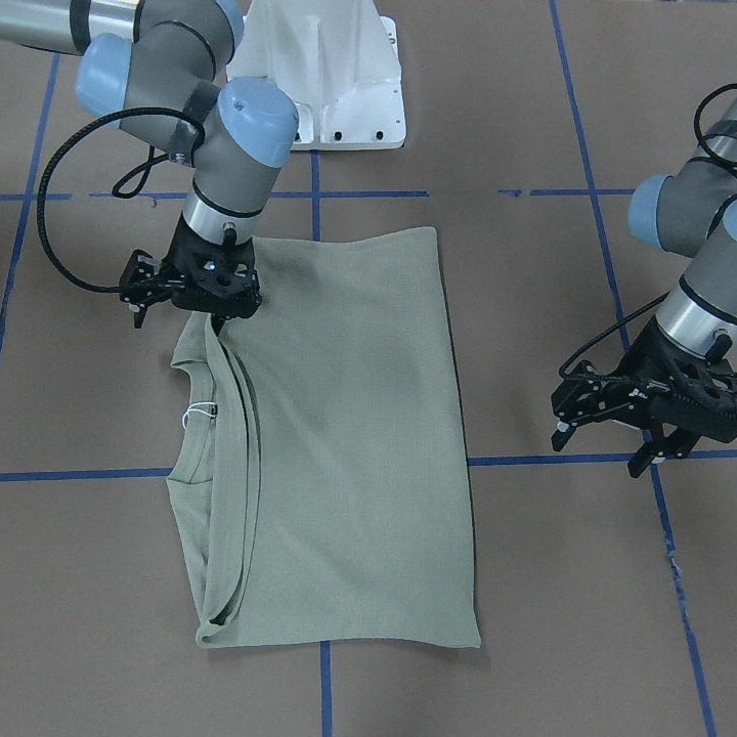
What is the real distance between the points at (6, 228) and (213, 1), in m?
0.442
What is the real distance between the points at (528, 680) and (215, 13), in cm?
76.4
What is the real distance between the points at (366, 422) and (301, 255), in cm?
24.3
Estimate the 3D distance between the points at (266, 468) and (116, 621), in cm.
22.6
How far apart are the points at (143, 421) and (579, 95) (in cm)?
81.3
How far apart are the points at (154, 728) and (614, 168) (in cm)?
94.1
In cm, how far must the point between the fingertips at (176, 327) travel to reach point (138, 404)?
10.4
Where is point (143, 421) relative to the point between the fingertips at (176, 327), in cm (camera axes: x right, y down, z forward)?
-3.6, 11.4, -1.1
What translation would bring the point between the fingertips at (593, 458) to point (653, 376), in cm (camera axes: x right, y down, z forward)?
2.2, -8.8, -10.6
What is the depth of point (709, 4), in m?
1.191
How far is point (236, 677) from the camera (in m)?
0.733
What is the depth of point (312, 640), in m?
0.749
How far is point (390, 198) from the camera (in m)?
1.006
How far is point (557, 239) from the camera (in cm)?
98.8
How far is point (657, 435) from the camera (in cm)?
71.0
